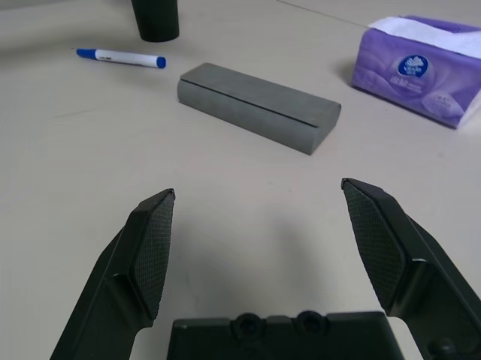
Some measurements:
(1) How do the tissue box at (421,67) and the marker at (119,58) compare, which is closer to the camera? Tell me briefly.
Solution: The tissue box is the nearer one.
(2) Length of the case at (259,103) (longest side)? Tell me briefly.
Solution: Best guess, 16.2 cm.
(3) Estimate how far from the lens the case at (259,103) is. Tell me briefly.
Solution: Close to 27.1 cm.
